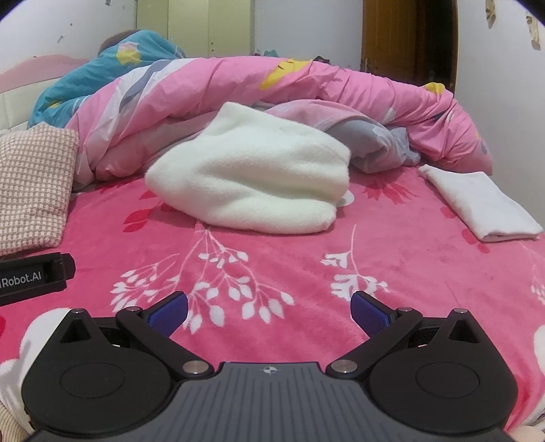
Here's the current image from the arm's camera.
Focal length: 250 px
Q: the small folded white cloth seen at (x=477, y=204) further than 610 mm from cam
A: No.
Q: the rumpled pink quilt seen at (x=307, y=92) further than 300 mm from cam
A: Yes.
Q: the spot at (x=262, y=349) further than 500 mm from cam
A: No.
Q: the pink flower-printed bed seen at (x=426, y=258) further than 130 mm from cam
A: Yes.
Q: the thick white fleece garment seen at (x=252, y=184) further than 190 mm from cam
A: Yes.
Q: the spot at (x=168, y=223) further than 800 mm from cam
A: No.
